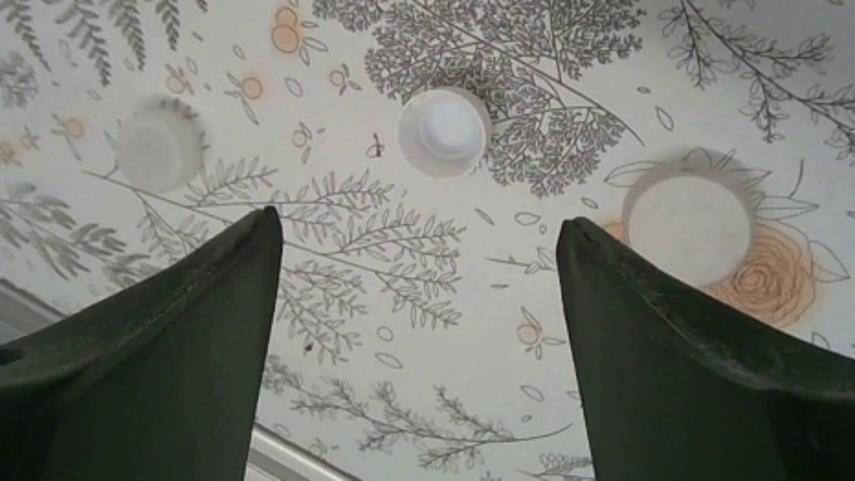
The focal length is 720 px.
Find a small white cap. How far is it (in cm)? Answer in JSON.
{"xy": [158, 142], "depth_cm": 27.4}
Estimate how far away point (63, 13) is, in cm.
29.3
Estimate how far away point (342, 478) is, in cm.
30.0
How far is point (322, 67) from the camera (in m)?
0.26
